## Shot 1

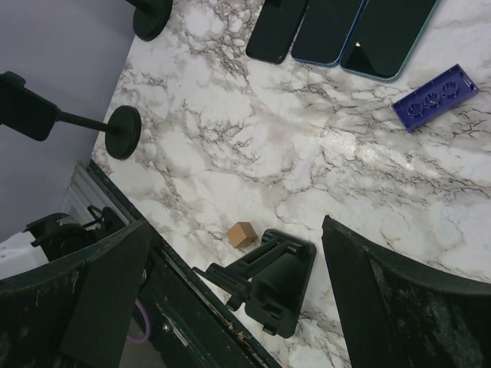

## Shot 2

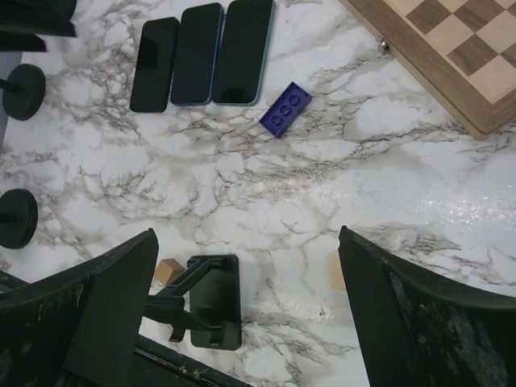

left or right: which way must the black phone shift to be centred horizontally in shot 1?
Left.
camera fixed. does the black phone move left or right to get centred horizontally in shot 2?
Right.
